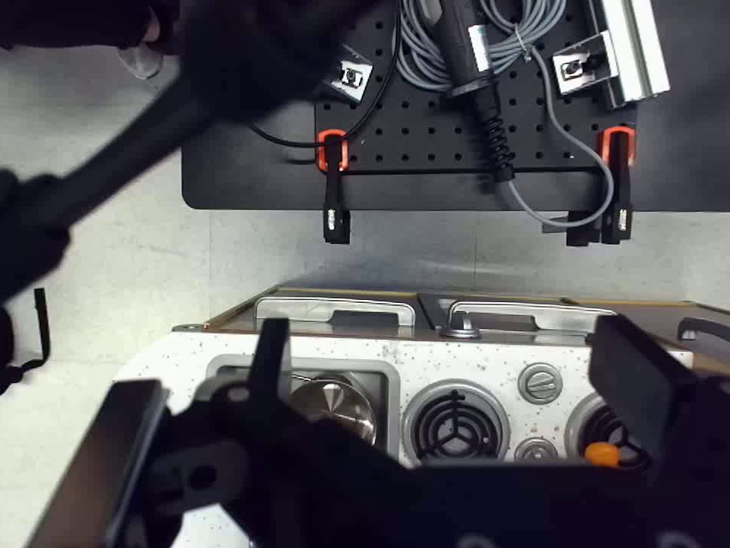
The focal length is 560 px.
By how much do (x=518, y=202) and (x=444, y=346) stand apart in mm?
249

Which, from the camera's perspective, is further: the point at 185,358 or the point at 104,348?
the point at 104,348

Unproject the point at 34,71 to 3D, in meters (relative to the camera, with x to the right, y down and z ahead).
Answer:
(-0.789, -0.484, 1.314)

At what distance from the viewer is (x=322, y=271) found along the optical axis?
1345 millimetres

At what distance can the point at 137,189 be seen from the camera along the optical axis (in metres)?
1.344

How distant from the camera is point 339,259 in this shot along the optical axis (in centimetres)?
134.0

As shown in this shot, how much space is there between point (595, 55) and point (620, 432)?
461mm

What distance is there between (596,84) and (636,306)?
0.774 metres

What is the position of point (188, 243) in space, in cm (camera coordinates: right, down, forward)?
(-43.1, -7.3, 135.3)

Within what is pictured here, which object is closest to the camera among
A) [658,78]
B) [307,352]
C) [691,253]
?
[658,78]

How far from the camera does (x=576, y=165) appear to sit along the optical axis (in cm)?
55.3

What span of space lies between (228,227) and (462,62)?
0.939 metres

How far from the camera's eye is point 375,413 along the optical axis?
74.5cm

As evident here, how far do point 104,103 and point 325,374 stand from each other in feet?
3.163

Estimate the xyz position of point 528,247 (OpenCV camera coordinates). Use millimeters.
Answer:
(380, -61, 1308)

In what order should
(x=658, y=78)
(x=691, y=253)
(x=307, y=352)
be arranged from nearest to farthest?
(x=658, y=78)
(x=307, y=352)
(x=691, y=253)

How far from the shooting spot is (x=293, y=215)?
133.5 centimetres

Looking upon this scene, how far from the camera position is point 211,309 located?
53.86 inches

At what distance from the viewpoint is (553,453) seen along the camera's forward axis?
2.384ft

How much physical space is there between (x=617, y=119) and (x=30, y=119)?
1322 mm

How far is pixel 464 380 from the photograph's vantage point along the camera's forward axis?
0.730m

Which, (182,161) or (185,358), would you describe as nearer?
(182,161)
